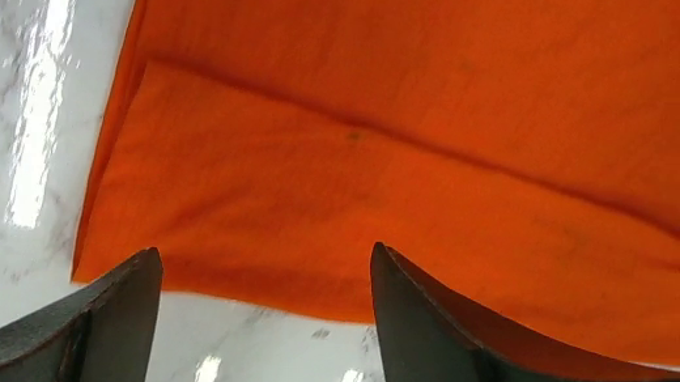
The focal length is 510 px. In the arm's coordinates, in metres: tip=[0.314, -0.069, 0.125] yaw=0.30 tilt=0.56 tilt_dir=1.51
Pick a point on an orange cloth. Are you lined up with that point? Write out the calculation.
Orange cloth: at (423, 67)
Going straight down, the gripper lands at: (216, 159)
Gap right in the image ≈ 0.106 m
Gap up in the image ≈ 0.041 m
Image right, in the arm's axes = (cos(yaw), sin(yaw)) = (cos(0.30), sin(0.30)) = (0.955, 0.296)
Image up, in the arm's axes = (-sin(yaw), cos(yaw)) = (-0.296, 0.955)
Move = gap right × image right + gap up × image up = 0.106 × (0.955, 0.296) + 0.041 × (-0.296, 0.955) = (0.089, 0.071) m
Target = tip + move = (0.314, -0.069) + (0.089, 0.071) = (0.403, 0.002) m
Distance to move = √(0.089² + 0.071²) = 0.114 m
Lined up (within 0.02 m)? 0.114 ≥ 0.02, so no
